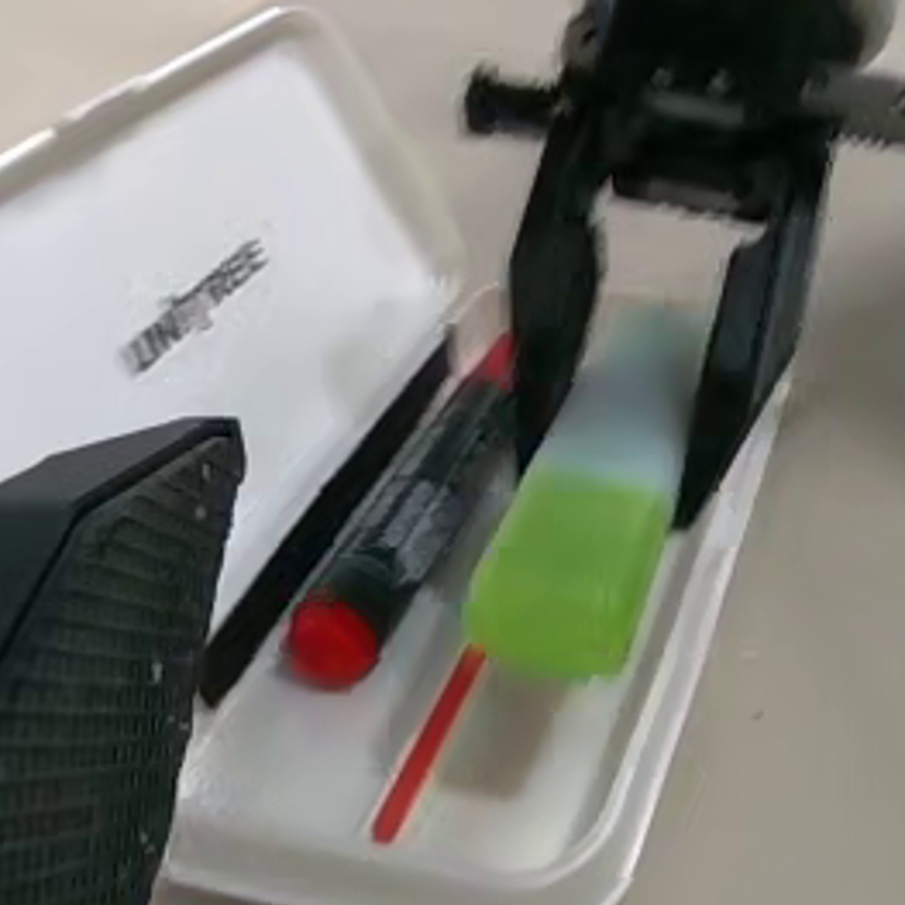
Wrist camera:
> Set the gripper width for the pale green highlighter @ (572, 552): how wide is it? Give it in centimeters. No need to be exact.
Approx. 3 centimeters
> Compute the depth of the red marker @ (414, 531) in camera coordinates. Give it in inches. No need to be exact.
Approx. 11 inches
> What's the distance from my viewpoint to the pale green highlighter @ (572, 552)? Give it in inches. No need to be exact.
Approx. 9 inches
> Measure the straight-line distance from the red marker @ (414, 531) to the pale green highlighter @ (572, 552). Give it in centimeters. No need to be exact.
Approx. 5 centimeters
